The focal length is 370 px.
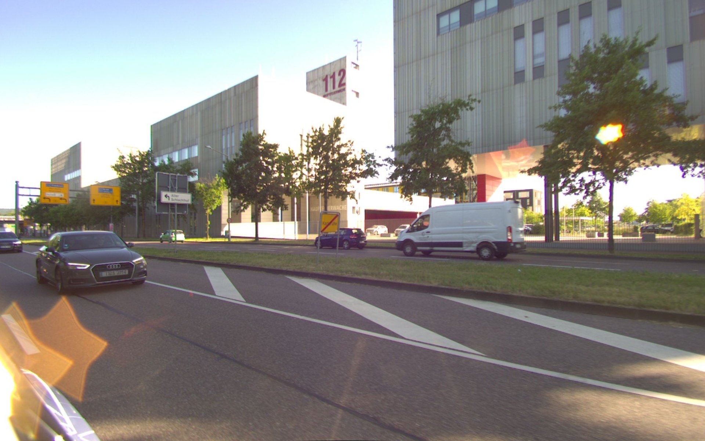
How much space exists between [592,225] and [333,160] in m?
18.8

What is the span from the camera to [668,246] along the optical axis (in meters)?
21.8

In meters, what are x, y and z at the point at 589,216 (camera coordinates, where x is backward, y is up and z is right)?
(-24.41, 0.20, 16.13)

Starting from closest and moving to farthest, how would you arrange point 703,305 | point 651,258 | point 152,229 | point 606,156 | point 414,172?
point 703,305 → point 651,258 → point 606,156 → point 414,172 → point 152,229

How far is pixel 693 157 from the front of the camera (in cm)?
1728

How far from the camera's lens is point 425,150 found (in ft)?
77.6

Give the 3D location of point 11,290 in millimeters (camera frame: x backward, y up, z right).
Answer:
(-9166, -1728, -8382)

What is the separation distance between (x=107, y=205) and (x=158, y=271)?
2107 inches

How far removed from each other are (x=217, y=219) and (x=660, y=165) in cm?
5186

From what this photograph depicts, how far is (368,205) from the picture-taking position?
221ft

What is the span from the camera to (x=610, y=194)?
18230 mm

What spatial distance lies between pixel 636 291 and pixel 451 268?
461cm

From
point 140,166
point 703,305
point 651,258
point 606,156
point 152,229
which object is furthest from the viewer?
point 152,229

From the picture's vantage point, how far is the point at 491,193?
4198 centimetres

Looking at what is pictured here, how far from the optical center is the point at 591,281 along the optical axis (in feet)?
23.8

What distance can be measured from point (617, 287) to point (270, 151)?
34328mm

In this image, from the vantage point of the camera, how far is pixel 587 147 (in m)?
16.7

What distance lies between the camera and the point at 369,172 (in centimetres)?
3071

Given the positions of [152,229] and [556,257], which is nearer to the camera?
[556,257]

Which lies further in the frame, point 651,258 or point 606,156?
point 606,156

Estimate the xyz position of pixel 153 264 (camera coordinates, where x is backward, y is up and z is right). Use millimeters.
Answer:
(-15094, -1810, -7989)

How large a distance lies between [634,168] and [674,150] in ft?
5.26
